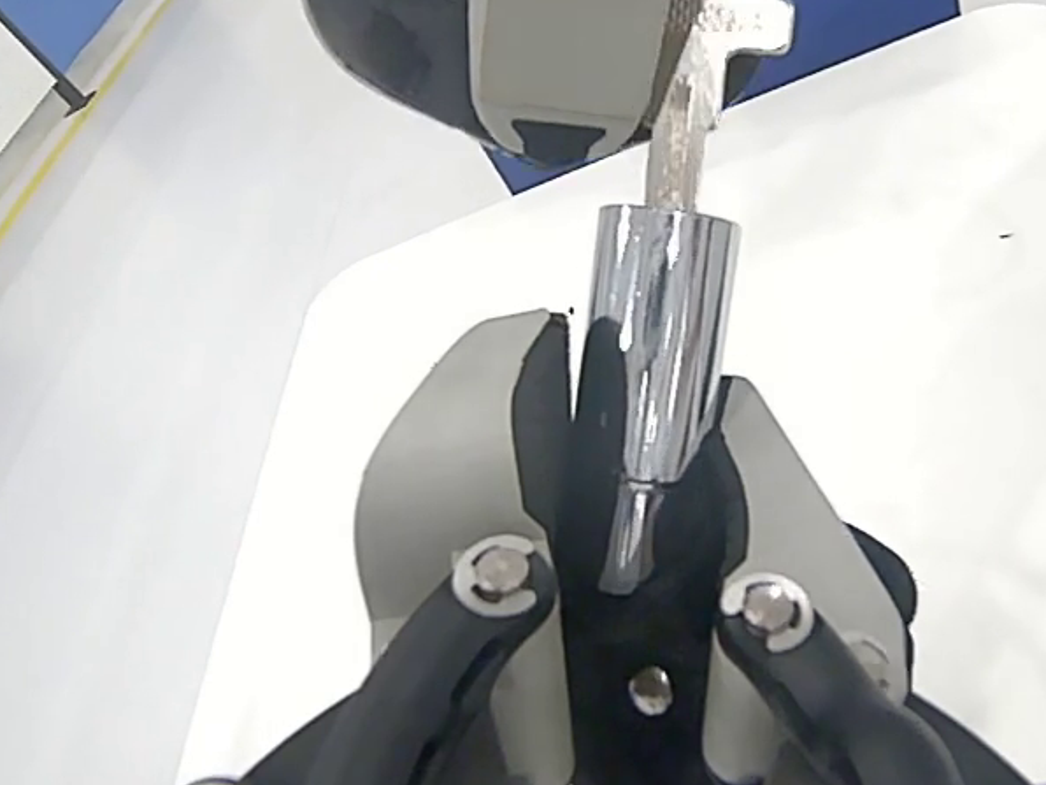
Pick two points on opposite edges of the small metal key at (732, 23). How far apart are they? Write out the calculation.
Physical size ≈ 1.3 cm
Edge pixels: (696, 17), (793, 34)
Size in the image = √((793 - 696)² + (34 - 17)²) = 98 px
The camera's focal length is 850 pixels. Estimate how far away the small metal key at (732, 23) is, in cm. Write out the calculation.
Depth = focal length · physical size / size in the image = 850 · 1.3 / 98 = 11.3 cm
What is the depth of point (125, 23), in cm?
439.5
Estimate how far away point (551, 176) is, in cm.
73.7
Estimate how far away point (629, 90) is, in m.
0.095
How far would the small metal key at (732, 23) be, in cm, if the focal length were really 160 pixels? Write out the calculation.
Depth = focal length · physical size / size in the image = 160 · 1.3 / 98 = 2.1 cm
